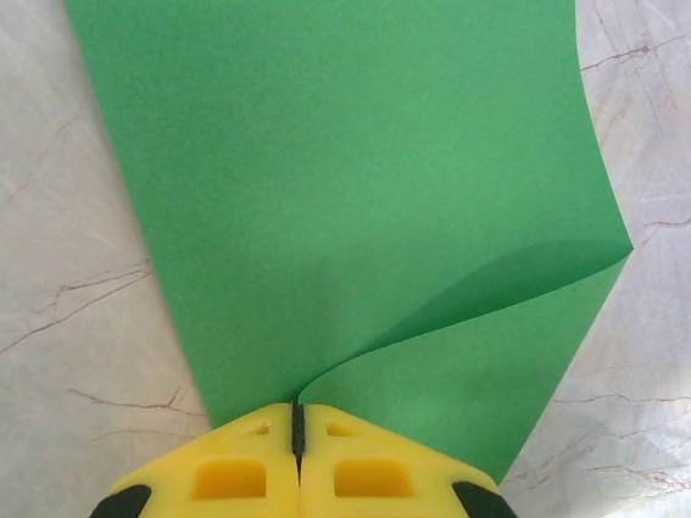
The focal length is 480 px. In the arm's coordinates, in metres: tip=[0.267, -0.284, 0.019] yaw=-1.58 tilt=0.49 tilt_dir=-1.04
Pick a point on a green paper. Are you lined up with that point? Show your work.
Green paper: pixel (355, 143)
Going straight down, the gripper lands at: (293, 425)
Gap right in the picture ≈ 0.010 m
Gap up in the picture ≈ 0.055 m
Picture right, in the arm's axes = (cos(yaw), sin(yaw)) = (cos(-1.58), sin(-1.58)) = (-0.009, -1.000)
Picture up, in the arm's axes = (-sin(yaw), cos(yaw)) = (1.000, -0.009)
Move = gap right × picture right + gap up × picture up = 0.010 × (-0.009, -1.000) + 0.055 × (1.000, -0.009) = (0.055, -0.010) m
Goal = tip + move = (0.267, -0.284) + (0.055, -0.010) = (0.322, -0.294) m
Distance to move = √(0.055² + (-0.010)²) = 0.056 m
Lined up (within 0.02 m)? 0.056 ≥ 0.02, so no
